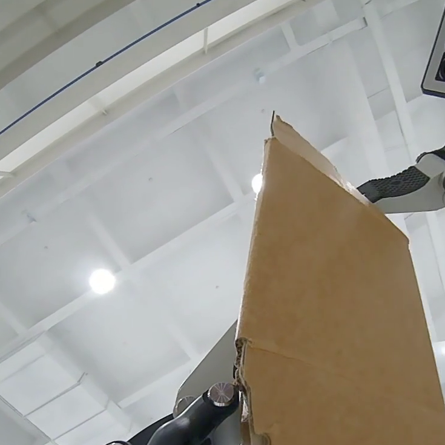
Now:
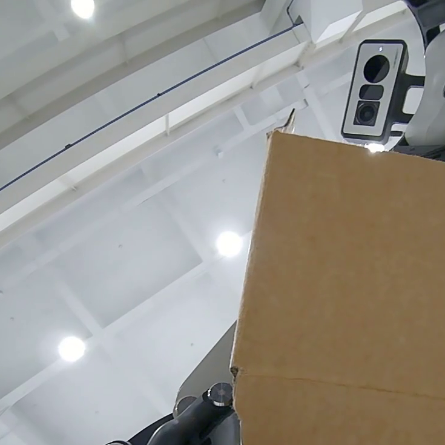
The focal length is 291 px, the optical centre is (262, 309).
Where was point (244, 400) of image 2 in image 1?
moved
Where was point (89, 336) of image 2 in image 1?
[118, 270]
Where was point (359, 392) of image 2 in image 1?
moved
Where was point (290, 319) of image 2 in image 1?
moved
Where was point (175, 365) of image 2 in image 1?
[200, 306]
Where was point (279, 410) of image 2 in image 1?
moved
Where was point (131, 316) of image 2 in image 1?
[160, 254]
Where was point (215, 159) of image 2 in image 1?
[254, 86]
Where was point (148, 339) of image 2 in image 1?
[175, 277]
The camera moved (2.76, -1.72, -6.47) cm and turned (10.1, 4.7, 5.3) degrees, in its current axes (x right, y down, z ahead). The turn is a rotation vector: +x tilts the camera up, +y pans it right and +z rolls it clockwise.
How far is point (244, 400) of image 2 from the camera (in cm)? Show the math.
Same point in image 1: it moved, so can't triangulate
Depth by eye ≈ 5.8 cm
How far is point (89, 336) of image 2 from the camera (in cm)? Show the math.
Same point in image 1: (118, 270)
Lens distortion: small
Without the rotation = (118, 270) rotated by (-10.1, -4.7, -5.3) degrees = (87, 336)
Parallax in x = 87 − 89 = -2 px, too small to triangulate
Depth by eye ≈ 345.5 cm
